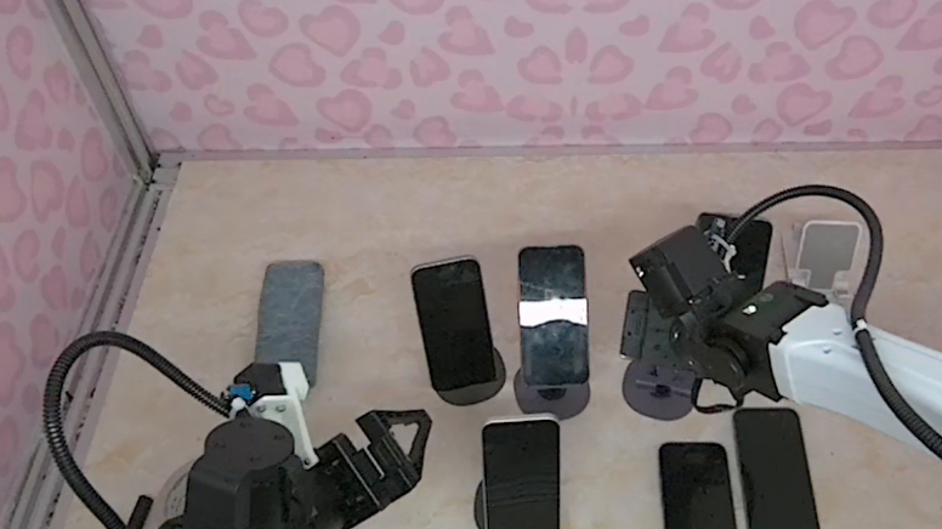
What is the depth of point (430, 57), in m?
1.15
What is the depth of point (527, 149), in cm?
124.5
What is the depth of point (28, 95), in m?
1.01
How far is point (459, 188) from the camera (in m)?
1.20
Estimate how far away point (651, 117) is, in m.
1.23
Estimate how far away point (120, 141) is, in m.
1.20
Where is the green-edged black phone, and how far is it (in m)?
(771, 442), 0.948 m
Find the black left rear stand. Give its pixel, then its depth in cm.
(474, 393), 100.2 cm
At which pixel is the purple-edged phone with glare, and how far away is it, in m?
(554, 309), 0.944 m
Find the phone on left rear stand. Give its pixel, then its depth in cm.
(452, 301), 91.3 cm
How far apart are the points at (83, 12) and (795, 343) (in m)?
0.89
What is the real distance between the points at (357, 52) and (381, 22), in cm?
5.7
